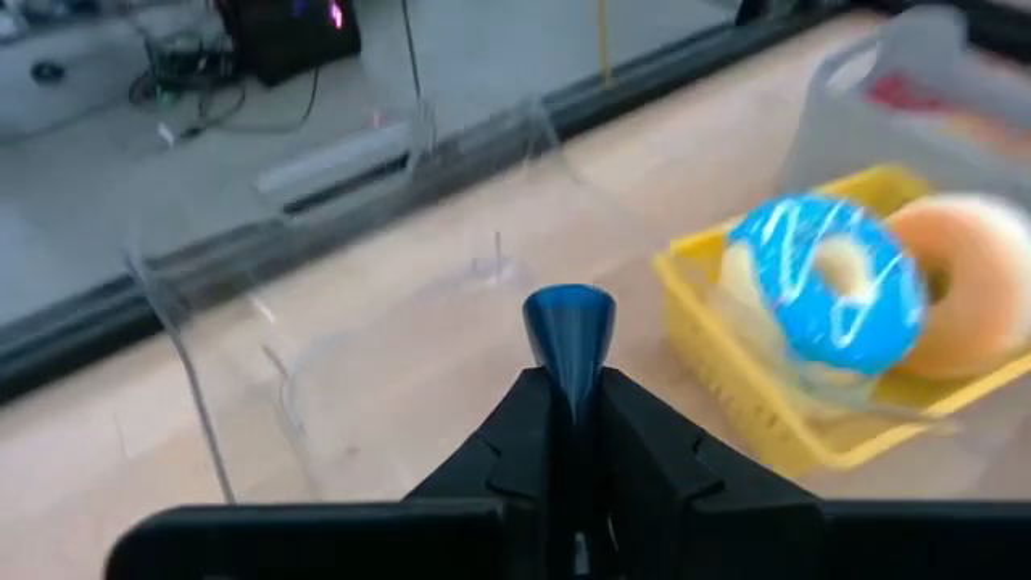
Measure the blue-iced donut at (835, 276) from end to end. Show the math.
Real span ≈ 8.0 cm
Opposite edges: (759, 206), (900, 359)
Span in the image = √((900 − 759)² + (359 − 206)²) = 208 px
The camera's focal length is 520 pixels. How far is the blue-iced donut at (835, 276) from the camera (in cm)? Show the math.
Distance = focal length × real span / span in the image = 520 × 8.0 / 208 = 20.0 cm
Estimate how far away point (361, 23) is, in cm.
236.5
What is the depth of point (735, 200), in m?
0.343
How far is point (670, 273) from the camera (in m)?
0.228
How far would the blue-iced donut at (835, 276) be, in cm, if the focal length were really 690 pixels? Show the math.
Distance = focal length × real span / span in the image = 690 × 8.0 / 208 = 26.5 cm
